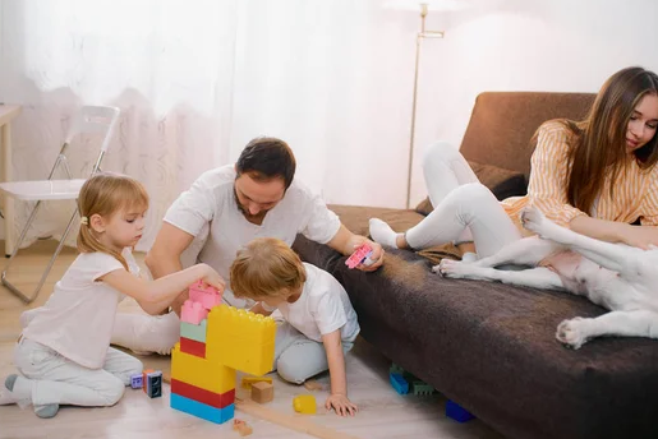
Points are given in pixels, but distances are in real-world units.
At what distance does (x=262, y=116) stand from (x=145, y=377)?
197cm

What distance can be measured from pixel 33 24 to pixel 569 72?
2.42 metres

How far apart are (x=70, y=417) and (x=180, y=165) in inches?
76.3

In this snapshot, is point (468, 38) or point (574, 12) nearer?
point (574, 12)

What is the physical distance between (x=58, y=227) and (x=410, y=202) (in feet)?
6.18

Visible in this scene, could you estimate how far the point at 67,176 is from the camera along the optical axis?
3.51 meters

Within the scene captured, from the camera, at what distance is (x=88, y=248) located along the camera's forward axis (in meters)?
1.91

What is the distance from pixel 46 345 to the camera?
1.94 m

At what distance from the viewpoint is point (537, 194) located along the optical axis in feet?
6.72

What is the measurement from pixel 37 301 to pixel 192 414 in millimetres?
1175

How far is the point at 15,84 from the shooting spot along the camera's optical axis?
341cm

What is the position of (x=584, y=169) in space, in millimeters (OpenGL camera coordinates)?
(710, 140, -2025)

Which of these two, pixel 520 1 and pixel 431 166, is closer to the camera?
pixel 431 166

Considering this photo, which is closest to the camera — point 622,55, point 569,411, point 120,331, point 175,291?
point 569,411

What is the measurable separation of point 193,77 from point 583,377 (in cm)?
268

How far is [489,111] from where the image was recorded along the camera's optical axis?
3.08m

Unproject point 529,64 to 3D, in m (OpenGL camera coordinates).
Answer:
(0.93, 0.72, -3.39)

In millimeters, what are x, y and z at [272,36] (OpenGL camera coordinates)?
(-283, 922, -3671)

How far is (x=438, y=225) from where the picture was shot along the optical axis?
84.0 inches

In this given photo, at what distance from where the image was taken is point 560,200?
6.70 ft

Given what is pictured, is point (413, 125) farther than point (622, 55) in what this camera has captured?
Yes

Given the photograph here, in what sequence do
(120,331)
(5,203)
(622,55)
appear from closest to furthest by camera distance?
(120,331)
(622,55)
(5,203)

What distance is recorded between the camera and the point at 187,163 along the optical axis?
12.0 ft
